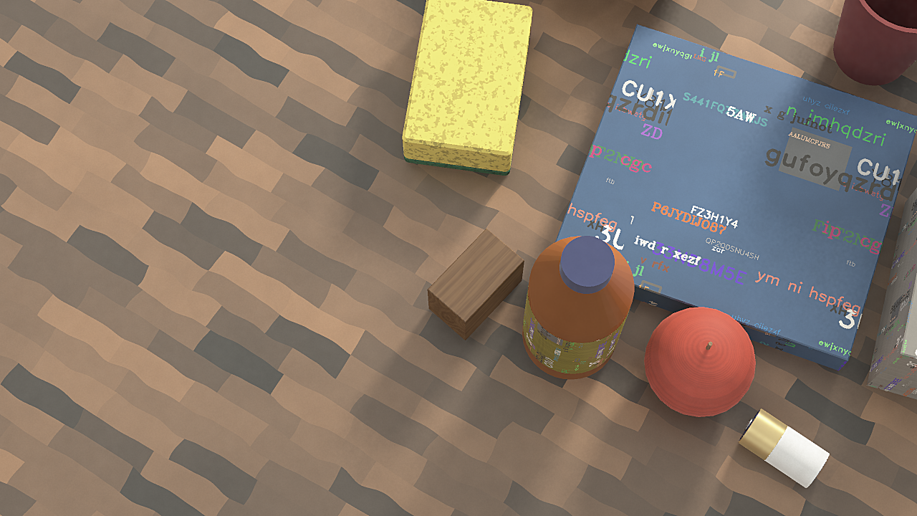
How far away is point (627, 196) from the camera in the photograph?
3.092 feet

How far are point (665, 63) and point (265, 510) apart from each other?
396 mm

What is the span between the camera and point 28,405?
0.924m

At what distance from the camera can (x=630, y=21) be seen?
101.4 centimetres

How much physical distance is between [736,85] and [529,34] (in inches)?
5.70

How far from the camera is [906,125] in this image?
95.9 cm

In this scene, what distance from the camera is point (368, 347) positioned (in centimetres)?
93.6

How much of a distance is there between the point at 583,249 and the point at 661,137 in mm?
180

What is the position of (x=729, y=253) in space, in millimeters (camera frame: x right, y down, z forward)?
(175, -3, 929)

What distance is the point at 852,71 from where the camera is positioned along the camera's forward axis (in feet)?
3.239

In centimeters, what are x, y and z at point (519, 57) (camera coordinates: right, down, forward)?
(4.1, -13.4, 96.3)

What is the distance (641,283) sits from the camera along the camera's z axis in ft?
3.027

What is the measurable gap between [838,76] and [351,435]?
41.6 cm

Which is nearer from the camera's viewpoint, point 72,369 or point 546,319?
point 546,319

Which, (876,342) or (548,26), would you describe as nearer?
(876,342)

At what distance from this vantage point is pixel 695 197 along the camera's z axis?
942 mm

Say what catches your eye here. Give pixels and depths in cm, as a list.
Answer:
- bottle (576, 306): 82.1 cm
- box (743, 192): 94.3 cm

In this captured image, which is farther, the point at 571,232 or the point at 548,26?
the point at 548,26
